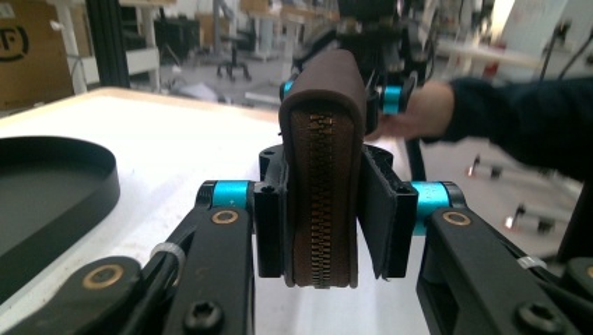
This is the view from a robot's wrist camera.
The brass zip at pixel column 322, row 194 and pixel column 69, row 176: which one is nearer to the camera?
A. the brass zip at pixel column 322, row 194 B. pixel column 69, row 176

A

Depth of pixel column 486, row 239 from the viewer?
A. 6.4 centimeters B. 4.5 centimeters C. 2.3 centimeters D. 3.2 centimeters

A

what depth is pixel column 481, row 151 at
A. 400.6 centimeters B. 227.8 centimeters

B

